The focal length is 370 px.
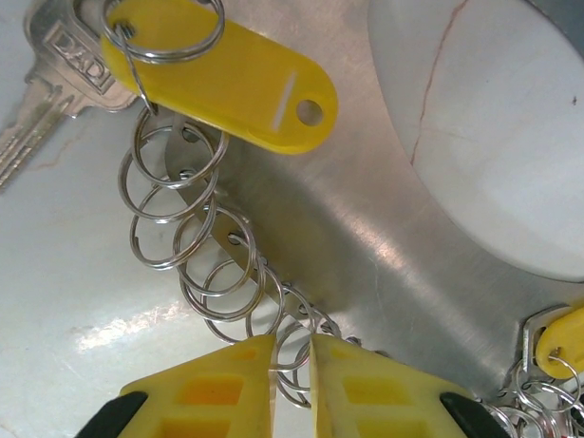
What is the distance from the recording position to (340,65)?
0.288ft

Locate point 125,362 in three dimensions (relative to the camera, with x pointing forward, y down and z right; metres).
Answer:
(0.107, 0.041, -0.048)

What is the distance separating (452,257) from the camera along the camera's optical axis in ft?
0.366

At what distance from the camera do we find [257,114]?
75mm

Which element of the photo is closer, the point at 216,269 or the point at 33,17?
the point at 33,17

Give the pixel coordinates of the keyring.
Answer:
[198,241]

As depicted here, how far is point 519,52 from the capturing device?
93 mm

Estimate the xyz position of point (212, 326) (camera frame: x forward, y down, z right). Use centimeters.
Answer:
(10.5, 3.0, -2.3)

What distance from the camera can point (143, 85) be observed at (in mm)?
70

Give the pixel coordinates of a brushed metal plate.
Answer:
(396, 249)

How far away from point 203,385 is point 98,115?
0.206 feet

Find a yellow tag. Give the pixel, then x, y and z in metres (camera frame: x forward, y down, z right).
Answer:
(239,73), at (0.074, -0.029, -0.010)

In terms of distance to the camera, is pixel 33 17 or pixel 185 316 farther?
pixel 185 316

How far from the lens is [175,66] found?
0.232ft

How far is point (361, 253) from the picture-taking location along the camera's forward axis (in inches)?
4.17

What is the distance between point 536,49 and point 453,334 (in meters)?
0.086

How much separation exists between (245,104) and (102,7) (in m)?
0.036

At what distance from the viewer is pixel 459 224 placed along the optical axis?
0.353ft
